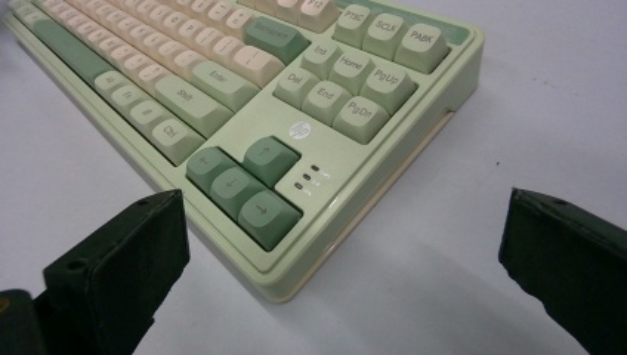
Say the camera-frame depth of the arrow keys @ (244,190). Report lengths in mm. 124 millimeters.
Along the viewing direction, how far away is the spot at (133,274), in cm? 6.7 centimeters.
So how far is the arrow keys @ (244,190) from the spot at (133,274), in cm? 6.0 centimeters.
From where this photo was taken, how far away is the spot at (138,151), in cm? 15.6 centimeters.
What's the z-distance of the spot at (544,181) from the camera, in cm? 13.6 centimeters.
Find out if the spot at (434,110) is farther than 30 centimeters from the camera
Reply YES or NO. NO.
